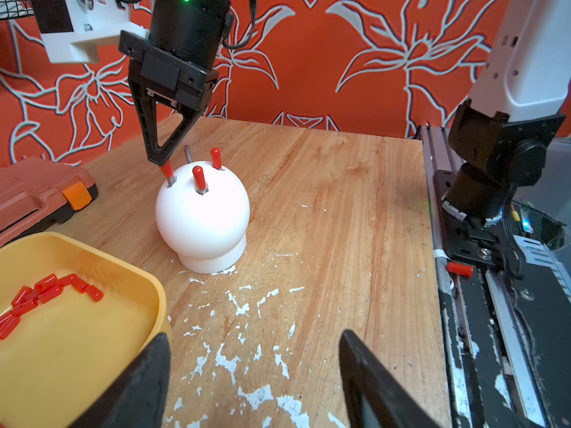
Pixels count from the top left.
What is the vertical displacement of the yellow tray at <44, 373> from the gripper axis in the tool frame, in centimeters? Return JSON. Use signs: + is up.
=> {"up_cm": -15.9}
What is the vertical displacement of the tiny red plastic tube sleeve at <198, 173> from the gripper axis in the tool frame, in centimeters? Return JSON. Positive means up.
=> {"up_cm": 0.4}
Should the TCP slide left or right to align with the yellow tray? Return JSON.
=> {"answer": "left"}
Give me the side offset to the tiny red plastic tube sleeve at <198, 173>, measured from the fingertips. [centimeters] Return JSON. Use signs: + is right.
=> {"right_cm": -5.5}
